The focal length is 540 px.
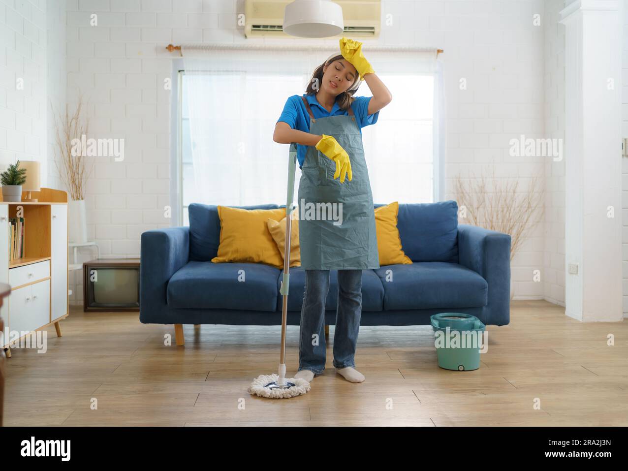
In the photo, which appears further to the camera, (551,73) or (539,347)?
(551,73)

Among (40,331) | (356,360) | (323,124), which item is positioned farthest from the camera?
(40,331)

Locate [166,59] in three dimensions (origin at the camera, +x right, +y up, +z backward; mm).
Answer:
(-1216, 1449, -4442)

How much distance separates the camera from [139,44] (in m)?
4.42

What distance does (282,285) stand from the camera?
220 cm

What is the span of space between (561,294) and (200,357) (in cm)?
295

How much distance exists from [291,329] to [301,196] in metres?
1.44

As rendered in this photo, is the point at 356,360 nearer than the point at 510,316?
Yes

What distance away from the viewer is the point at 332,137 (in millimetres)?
2334

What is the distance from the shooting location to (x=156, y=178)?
4.47 meters

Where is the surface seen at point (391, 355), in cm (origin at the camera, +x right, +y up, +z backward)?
(42, -65, -292)

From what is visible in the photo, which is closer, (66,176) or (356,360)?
(356,360)

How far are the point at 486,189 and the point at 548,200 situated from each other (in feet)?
1.71

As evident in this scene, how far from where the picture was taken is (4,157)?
10.8 ft

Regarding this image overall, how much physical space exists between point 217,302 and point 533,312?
8.10 ft

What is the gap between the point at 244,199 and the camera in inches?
175

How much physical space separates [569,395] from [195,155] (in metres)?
3.24

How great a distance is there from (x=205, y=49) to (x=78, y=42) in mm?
1027

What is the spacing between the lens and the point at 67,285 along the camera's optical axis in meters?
3.44

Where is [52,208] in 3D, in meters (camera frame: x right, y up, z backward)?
(-1.55, 0.16, -3.20)

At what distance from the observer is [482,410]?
2.08m

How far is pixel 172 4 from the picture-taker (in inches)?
174

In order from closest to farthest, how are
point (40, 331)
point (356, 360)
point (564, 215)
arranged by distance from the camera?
point (356, 360) → point (40, 331) → point (564, 215)
